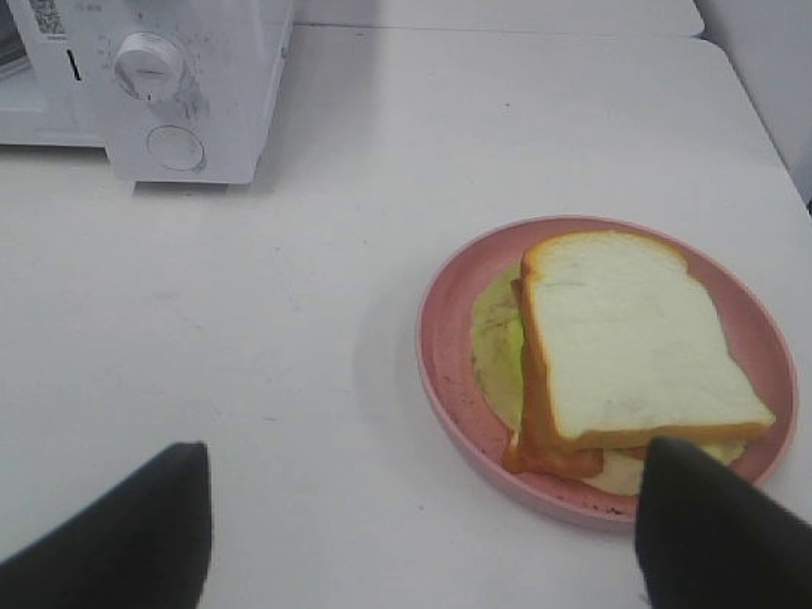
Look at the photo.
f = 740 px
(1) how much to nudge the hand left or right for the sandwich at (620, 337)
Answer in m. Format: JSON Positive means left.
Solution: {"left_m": -0.107}
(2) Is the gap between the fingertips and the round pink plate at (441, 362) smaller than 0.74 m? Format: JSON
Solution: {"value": true}
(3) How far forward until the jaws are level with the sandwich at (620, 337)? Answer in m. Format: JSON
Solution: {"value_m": 0.252}
